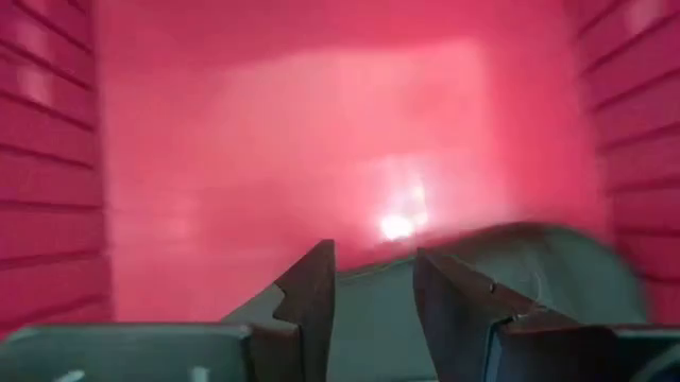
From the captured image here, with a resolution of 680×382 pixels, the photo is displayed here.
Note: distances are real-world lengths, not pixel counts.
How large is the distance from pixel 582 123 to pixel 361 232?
0.203m

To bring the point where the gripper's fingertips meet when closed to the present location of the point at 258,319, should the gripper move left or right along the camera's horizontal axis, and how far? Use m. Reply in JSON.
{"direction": "left", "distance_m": 0.025}

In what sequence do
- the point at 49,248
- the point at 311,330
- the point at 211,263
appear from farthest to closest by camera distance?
the point at 211,263 → the point at 49,248 → the point at 311,330

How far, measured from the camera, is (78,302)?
221 mm

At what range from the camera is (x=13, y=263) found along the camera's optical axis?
18.2 centimetres

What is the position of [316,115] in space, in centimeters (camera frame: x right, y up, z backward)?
(-2.0, 6.5, -28.5)

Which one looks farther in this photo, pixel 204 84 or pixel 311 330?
pixel 204 84

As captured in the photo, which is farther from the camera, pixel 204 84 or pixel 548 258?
pixel 204 84

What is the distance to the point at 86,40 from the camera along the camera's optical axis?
25.8 cm

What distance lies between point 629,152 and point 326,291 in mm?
281

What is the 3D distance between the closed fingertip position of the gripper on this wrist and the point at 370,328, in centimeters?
15.7

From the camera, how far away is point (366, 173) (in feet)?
0.924

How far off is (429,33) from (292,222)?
0.641ft

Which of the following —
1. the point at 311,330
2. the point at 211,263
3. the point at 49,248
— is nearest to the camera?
the point at 311,330

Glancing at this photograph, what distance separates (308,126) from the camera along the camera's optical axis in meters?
0.284

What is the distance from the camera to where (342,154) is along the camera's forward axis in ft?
0.928

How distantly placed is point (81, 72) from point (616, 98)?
39.8 centimetres

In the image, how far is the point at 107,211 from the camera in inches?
10.30

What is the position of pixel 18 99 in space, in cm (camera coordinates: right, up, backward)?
(-18.5, 5.4, -19.6)

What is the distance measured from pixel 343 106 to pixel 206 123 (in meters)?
0.113

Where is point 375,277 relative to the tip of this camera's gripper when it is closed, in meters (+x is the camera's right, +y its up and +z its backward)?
(0.015, -0.043, -0.143)

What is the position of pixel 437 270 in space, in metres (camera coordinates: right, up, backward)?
(0.023, -0.018, -0.082)

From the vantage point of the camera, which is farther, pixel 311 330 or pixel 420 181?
pixel 420 181

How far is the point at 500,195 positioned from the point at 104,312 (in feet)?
1.025

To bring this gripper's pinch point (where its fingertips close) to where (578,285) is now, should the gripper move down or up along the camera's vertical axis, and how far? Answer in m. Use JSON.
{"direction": "down", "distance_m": 0.040}

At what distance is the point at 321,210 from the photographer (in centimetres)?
27.9

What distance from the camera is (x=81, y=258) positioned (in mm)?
228
